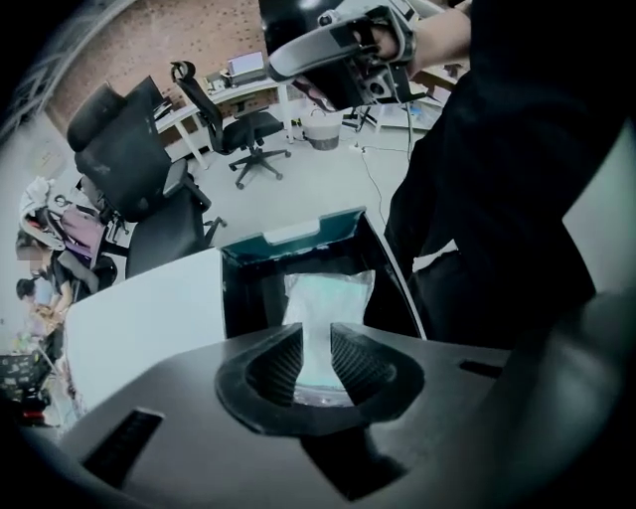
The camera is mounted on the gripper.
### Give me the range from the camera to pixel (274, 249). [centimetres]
~14.0 centimetres.

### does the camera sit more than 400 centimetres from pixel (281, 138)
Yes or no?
No.

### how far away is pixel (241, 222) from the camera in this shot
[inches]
~44.8 inches.

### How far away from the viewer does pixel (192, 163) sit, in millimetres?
~1590 millimetres.

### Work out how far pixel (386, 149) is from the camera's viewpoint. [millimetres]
~1493 millimetres.

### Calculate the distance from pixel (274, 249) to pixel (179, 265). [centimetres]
~14.5 centimetres.

